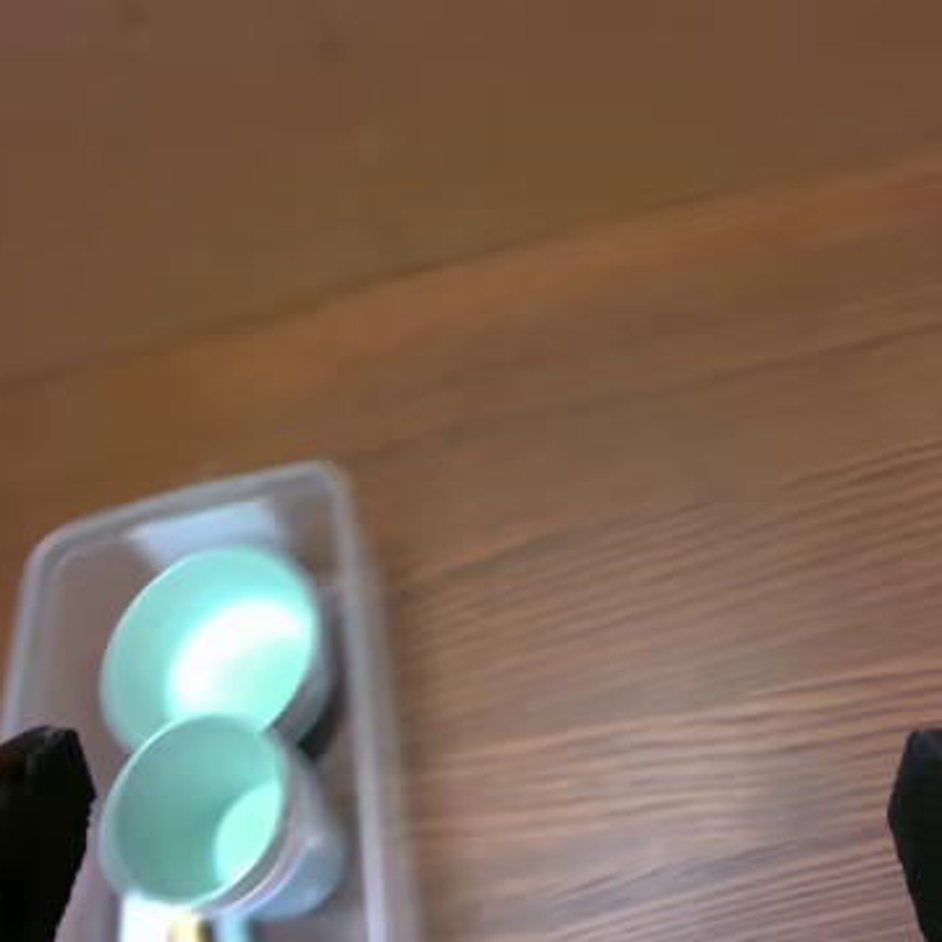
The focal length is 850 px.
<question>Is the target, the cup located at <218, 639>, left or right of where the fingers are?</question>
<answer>left</answer>
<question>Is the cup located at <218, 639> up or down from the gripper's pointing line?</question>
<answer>down</answer>
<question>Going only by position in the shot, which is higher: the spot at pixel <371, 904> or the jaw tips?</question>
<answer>the jaw tips</answer>
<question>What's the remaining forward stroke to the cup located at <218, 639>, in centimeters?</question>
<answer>34.1</answer>
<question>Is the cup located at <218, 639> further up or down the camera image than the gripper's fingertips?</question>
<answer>up</answer>
